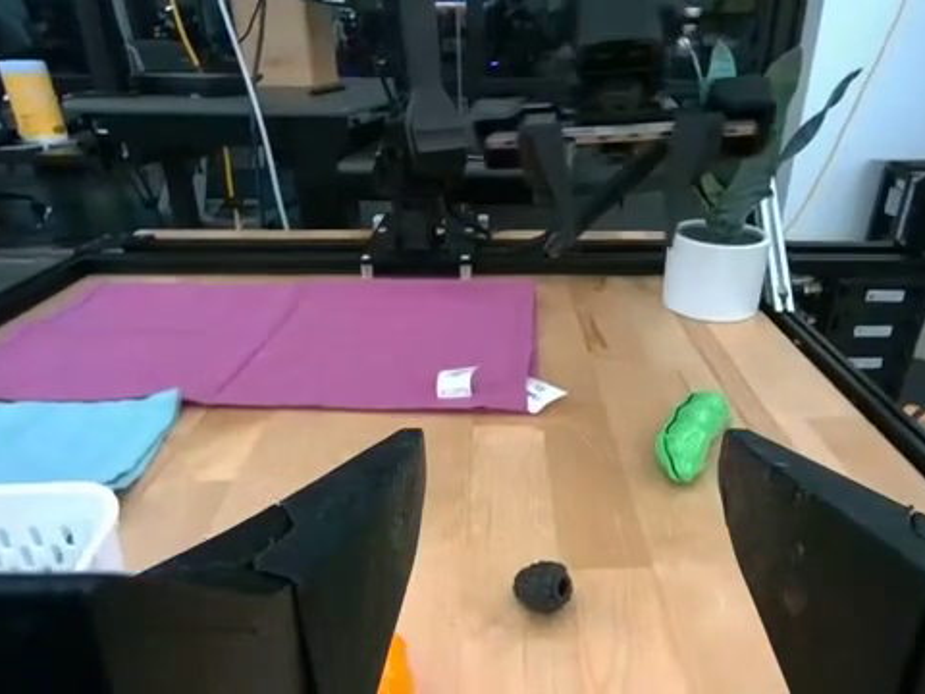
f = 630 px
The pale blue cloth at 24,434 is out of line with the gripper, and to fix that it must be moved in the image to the right.
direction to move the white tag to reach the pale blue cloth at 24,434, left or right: left
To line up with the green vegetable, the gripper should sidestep right.
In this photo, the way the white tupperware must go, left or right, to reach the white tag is right.
